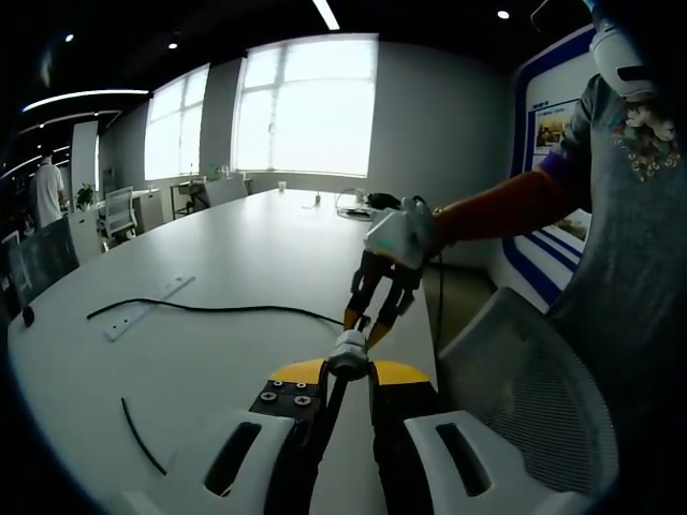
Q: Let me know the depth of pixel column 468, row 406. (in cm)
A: 23.2 centimetres from the camera.
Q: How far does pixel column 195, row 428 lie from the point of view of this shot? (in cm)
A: Looks like 17.7 centimetres.
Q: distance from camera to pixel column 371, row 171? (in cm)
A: 227.0 centimetres from the camera.
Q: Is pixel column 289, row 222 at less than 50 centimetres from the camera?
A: no
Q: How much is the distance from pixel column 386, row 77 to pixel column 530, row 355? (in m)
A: Roughly 2.633 metres.
